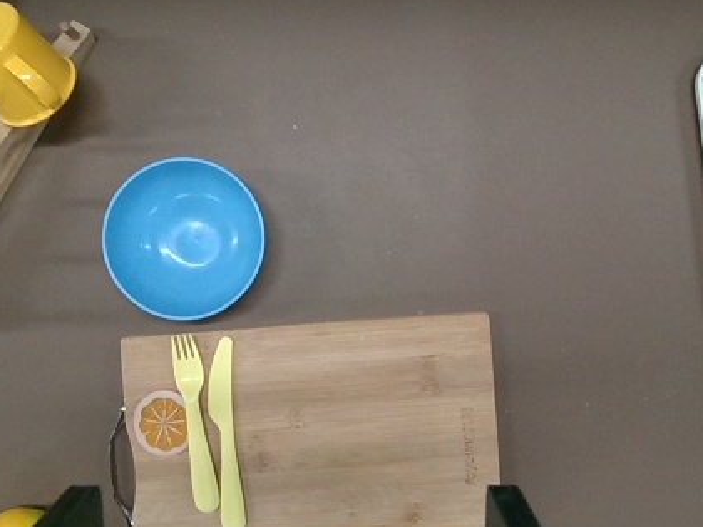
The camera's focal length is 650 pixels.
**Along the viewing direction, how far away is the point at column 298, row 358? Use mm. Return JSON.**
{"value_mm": 581}

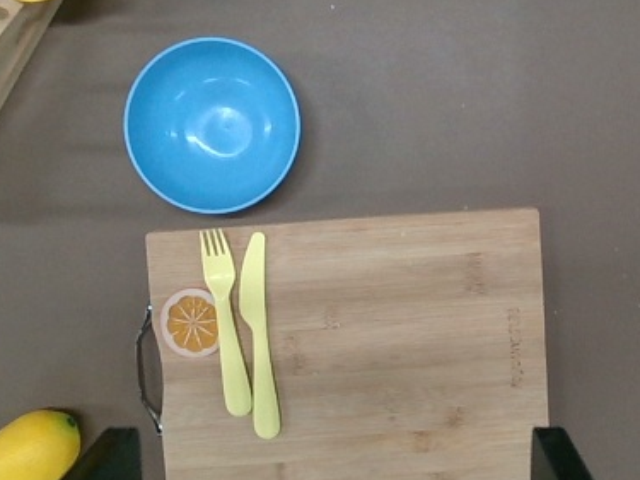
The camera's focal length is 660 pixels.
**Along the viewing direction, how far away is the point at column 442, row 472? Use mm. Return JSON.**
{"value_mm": 572}

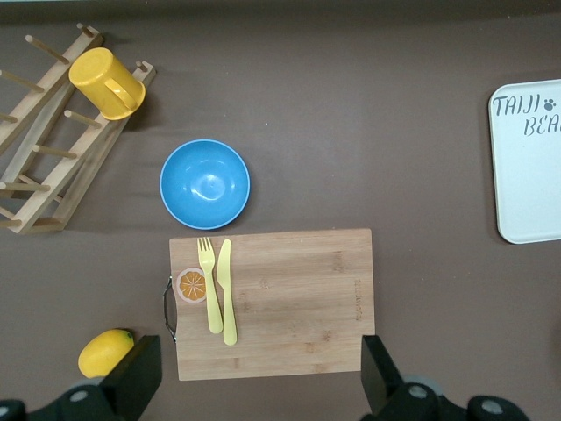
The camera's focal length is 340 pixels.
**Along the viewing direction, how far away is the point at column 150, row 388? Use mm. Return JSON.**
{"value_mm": 139}

